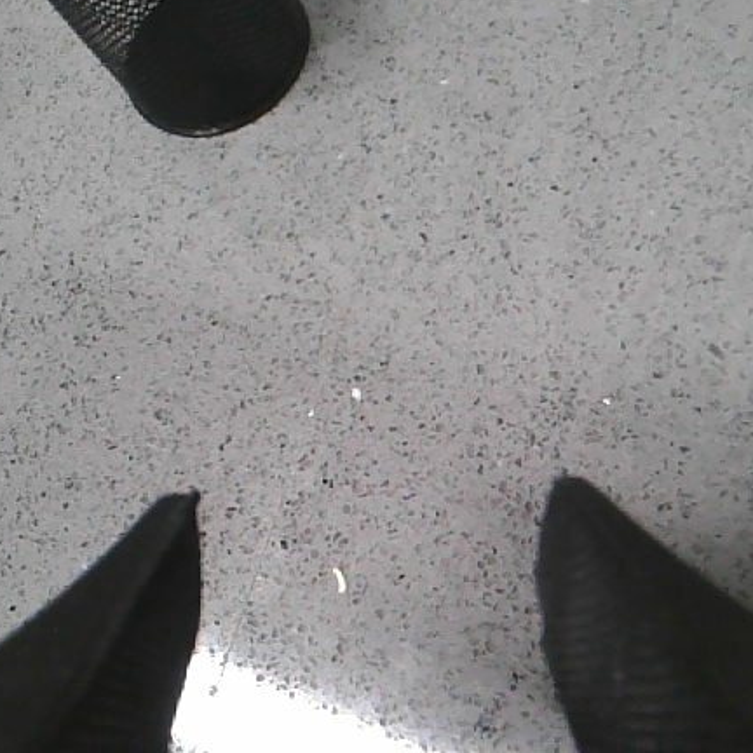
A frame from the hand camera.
If a hook dragged the bucket seen at (157, 11) horizontally until it reached the nearer side edge of the picture, would it move left or right?
Left.
With pixel columns counted from the left edge, is the bucket seen at (157, 11)'s column minus the centre column positive or negative?
Negative.
